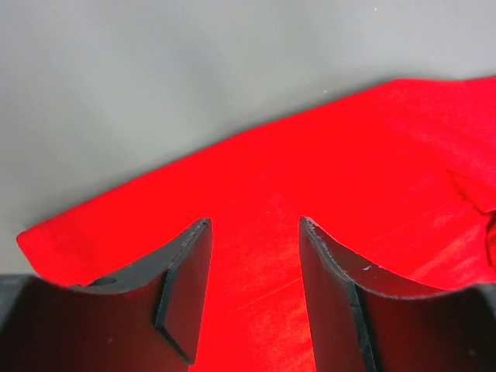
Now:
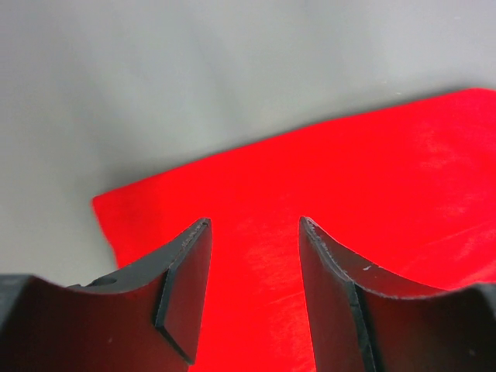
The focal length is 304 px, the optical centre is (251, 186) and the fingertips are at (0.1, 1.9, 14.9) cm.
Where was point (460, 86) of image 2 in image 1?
[385, 79]
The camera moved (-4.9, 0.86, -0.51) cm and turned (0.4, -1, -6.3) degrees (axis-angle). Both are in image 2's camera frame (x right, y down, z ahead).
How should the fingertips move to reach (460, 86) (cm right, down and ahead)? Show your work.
Same point in image 1: (385, 79)
Lens distortion: small
With the camera's turn undone = (385, 79) rotated by (-0.4, 1, 6.3) degrees = (402, 96)
Parallax in x = 402 − 460 = -58 px
Pixels from centre = 402 − 251 = 151 px
Depth = (focal length × move right − pixels from centre × move ahead) ÷ parallax = (304 × (-4.9) − 151 × (-0.51)) ÷ (-58) = (-1489.6 − (-77.01)) ÷ (-58) = -1412.59 ÷ (-58) = 24.4 cm
Right of the camera ≈ 17.1 cm
Down from the camera ≈ -8.1 cm
Offset = (right, down, depth) − fingertips = (17.1, -8.1, 24.4) − (0.1, 1.9, 14.9) = (17.0, -10.0, 9.5) cm
Is that point where the fingertips would close? no
